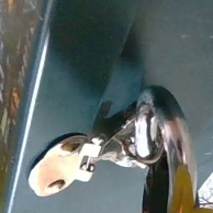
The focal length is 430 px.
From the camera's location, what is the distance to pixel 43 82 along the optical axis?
0.251ft

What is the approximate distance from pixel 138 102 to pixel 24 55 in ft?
0.091

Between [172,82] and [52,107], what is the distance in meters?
0.028

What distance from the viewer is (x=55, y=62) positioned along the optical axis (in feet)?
0.241

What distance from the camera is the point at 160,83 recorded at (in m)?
0.092

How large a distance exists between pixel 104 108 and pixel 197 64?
0.073 ft

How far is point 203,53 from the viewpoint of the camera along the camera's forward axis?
0.090 meters

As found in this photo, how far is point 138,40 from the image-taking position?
0.256ft

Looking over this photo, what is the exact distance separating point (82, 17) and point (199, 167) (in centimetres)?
8.9

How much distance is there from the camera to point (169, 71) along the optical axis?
0.090 meters

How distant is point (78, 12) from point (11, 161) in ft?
0.136

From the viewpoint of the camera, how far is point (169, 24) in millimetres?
78

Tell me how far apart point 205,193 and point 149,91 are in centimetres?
8.0

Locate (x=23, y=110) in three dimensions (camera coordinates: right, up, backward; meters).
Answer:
(-0.015, -0.001, -0.083)

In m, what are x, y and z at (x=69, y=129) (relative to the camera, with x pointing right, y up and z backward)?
(-0.007, -0.005, -0.090)

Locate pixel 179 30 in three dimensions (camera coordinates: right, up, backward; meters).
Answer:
(0.014, 0.015, -0.080)

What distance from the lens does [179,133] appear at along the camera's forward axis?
0.276 ft

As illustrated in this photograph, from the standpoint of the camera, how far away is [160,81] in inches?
3.63
